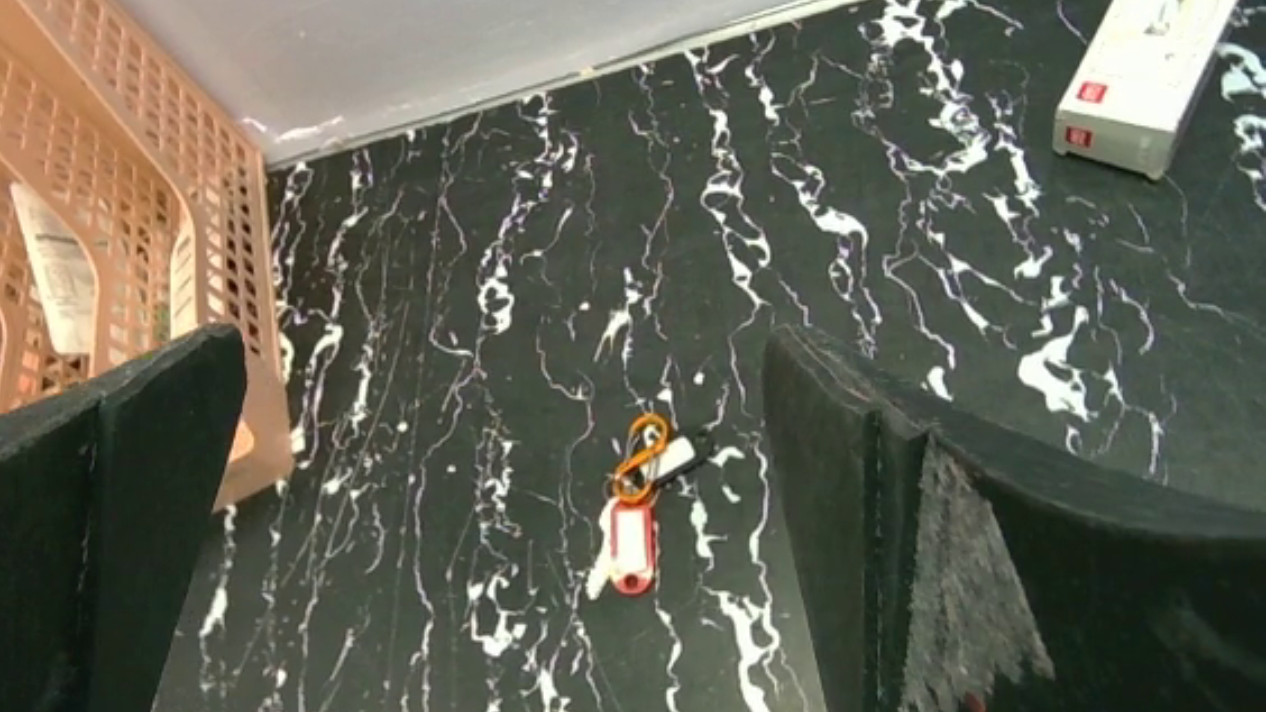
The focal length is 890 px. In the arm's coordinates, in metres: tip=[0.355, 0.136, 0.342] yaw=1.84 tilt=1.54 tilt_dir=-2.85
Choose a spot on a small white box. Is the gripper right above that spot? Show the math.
Small white box: at (1139, 81)
Where the gripper would land: (829, 687)
Offset right in the image ≈ 0.215 m
Offset up in the image ≈ 0.254 m
Image right, in the arm's axes = (cos(yaw), sin(yaw)) = (cos(1.84), sin(1.84)) = (-0.266, 0.964)
Image up, in the arm's axes = (-sin(yaw), cos(yaw)) = (-0.964, -0.266)
Move = offset right · image right + offset up · image up = 0.215 · (-0.266, 0.964) + 0.254 · (-0.964, -0.266) = (-0.302, 0.140) m
New position = tip + move = (0.355, 0.136) + (-0.302, 0.140) = (0.053, 0.276) m
Length of the move = √((-0.302)² + 0.140²) = 0.333 m
Lined up (within 0.02 m)? 0.333 ≥ 0.02, so no
